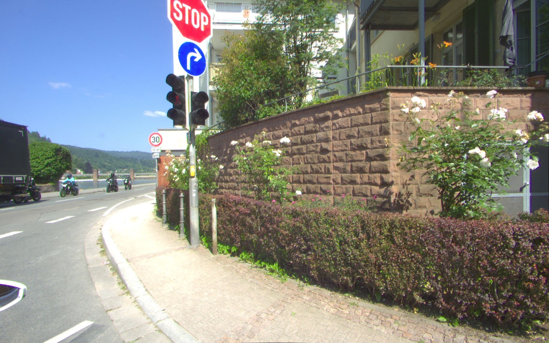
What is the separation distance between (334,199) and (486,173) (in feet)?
8.32

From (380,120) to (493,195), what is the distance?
177cm

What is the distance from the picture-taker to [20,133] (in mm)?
14274

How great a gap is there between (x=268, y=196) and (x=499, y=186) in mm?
3380

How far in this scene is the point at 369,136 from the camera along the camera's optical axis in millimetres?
4379

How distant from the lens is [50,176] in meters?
25.1

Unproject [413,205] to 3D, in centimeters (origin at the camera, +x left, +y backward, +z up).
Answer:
(-204, -414, -41)

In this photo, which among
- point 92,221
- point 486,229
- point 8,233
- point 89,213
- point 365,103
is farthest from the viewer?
point 89,213

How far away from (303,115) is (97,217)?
8.38 meters

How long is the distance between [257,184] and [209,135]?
505 centimetres

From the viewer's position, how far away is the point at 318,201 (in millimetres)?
4213

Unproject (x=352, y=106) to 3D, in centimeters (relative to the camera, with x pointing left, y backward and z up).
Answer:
(-127, -460, 110)

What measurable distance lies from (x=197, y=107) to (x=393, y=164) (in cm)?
333

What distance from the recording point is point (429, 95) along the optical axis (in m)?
4.20

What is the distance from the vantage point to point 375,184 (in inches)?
170

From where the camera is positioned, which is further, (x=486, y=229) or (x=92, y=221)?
(x=92, y=221)

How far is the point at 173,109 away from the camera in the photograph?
477 cm

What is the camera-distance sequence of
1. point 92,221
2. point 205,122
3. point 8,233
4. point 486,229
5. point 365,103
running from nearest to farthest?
point 486,229 → point 365,103 → point 205,122 → point 8,233 → point 92,221

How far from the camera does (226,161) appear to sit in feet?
25.8

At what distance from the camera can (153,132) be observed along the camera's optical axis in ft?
39.4

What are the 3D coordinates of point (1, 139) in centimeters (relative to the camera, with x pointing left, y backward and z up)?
(1279, -1315, 168)

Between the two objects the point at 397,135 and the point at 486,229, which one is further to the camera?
the point at 397,135

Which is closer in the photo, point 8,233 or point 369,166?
point 369,166
